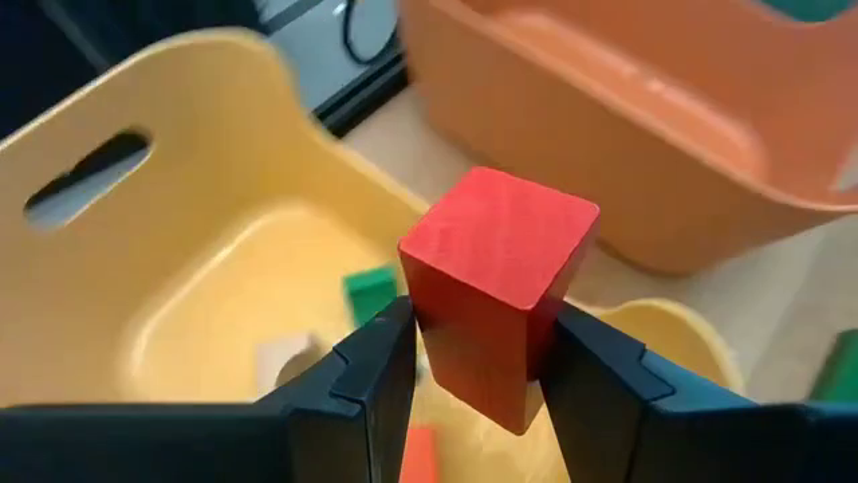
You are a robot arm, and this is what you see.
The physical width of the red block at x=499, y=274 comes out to 30 millimetres.
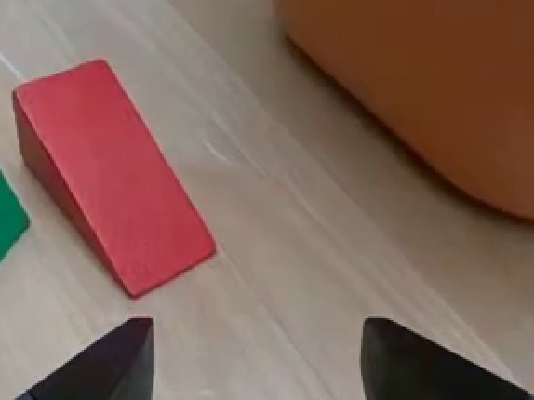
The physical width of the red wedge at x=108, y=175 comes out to 31 millimetres.
